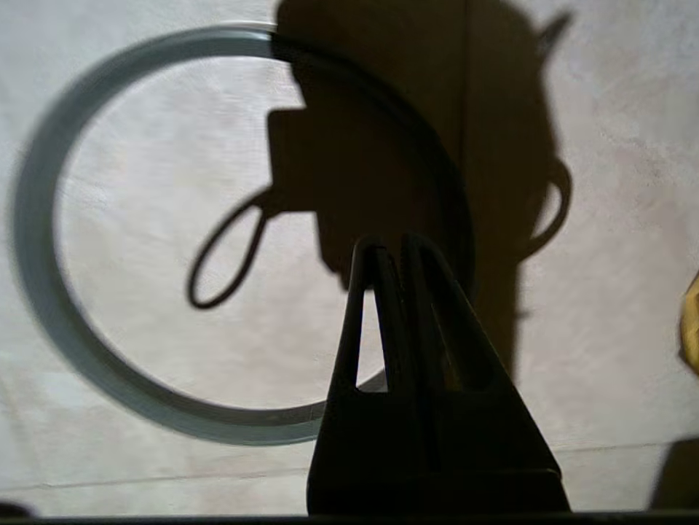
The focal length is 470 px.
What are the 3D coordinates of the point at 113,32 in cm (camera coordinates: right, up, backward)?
(-11.6, 11.3, -23.1)

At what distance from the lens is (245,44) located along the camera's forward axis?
0.234 m

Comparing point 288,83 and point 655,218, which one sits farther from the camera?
point 655,218

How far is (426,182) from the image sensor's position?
0.873 ft

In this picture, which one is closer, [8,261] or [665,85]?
[665,85]

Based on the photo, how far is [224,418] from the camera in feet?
1.105

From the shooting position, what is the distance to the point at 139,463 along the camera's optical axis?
354mm

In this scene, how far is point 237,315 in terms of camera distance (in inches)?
11.90

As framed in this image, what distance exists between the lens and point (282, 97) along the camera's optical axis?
246 millimetres

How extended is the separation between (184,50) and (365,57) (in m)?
0.091

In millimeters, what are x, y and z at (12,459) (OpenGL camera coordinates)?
(-250, -146, -349)

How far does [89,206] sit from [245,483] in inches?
9.25

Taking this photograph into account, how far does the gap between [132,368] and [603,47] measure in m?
0.342

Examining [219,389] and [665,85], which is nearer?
[665,85]

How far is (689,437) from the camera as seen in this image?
1.153ft

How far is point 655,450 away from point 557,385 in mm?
114

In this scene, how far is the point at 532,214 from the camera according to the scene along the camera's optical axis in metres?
0.275
